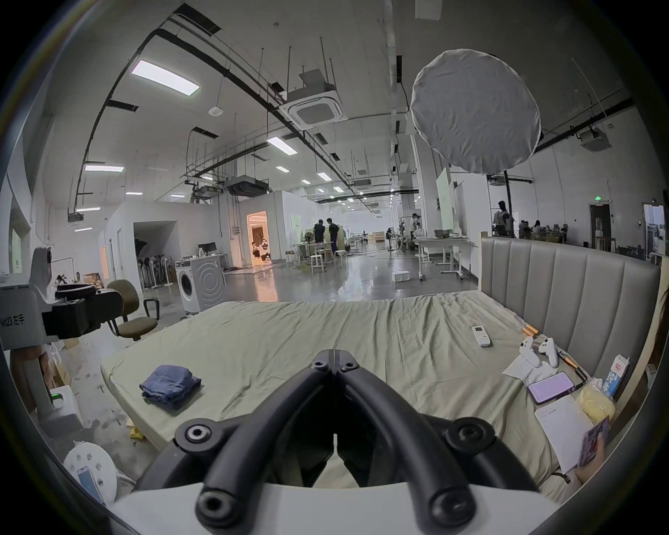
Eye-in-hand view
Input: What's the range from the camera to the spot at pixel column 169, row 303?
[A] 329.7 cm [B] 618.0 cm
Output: A
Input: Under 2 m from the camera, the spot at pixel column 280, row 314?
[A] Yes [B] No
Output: A
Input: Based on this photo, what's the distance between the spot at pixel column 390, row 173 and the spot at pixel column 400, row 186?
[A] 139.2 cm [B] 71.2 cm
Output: B
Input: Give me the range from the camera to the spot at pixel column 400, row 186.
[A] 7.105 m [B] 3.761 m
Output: A
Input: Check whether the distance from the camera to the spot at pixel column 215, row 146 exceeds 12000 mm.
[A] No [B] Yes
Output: A
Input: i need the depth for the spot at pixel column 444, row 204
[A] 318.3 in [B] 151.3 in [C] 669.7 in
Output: B
